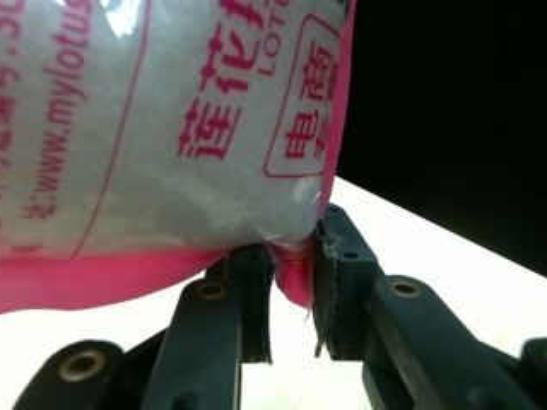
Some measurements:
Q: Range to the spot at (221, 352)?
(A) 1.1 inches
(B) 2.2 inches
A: B
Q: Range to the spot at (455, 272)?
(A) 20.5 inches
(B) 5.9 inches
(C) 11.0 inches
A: C
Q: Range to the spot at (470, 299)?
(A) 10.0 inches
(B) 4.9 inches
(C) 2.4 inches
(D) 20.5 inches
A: A
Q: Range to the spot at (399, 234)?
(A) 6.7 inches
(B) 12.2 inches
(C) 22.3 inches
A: B
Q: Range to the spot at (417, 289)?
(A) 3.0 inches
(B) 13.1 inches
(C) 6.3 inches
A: A
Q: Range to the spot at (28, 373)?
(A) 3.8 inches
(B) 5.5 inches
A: B
